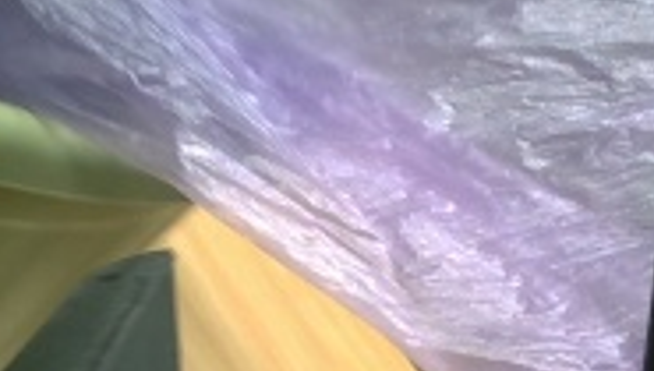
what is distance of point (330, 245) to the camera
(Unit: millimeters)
104 mm

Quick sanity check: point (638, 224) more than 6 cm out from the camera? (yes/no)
yes

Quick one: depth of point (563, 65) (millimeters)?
121 mm

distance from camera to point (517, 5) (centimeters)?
12.9 cm

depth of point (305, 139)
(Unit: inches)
4.3 in

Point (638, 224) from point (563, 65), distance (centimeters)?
2.9 cm

